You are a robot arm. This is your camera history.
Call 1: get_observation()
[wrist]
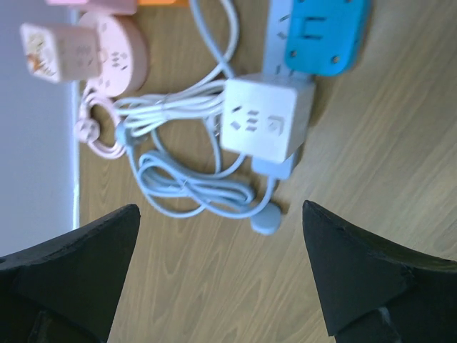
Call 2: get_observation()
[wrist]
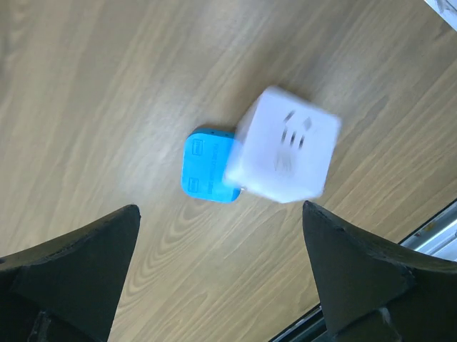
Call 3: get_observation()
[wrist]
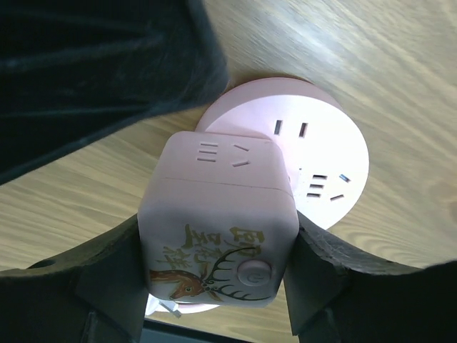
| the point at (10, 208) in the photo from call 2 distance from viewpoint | 13 in |
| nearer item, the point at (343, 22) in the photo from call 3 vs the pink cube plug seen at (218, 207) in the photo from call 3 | the pink cube plug seen at (218, 207) in the photo from call 3 |
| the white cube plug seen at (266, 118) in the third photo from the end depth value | 9 in |
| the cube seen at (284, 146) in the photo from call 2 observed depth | 7 in |
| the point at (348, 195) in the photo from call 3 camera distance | 6 in |
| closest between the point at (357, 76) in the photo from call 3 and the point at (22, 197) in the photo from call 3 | the point at (357, 76) in the photo from call 3 |
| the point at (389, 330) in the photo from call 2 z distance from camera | 3 in |
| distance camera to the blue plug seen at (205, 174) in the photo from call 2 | 10 in |
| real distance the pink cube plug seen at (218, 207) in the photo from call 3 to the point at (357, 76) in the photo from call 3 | 5 in |
